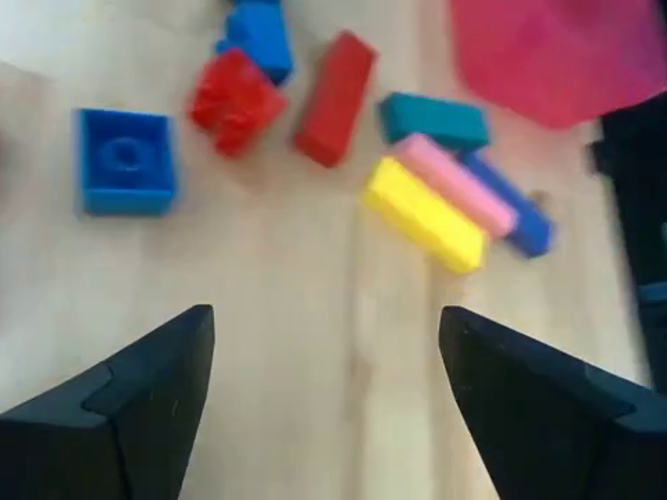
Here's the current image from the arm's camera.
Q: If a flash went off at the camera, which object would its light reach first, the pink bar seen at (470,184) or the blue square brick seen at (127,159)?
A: the blue square brick
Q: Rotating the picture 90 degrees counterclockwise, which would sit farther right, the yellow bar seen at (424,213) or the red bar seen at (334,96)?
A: the yellow bar
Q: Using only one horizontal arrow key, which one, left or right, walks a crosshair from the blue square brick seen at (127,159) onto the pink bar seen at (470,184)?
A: right
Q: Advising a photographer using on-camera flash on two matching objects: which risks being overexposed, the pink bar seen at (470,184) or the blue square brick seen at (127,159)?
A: the blue square brick
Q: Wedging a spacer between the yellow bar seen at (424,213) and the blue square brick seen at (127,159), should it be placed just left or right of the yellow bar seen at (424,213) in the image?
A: left
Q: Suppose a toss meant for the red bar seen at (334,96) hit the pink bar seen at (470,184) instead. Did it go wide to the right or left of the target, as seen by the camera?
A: right
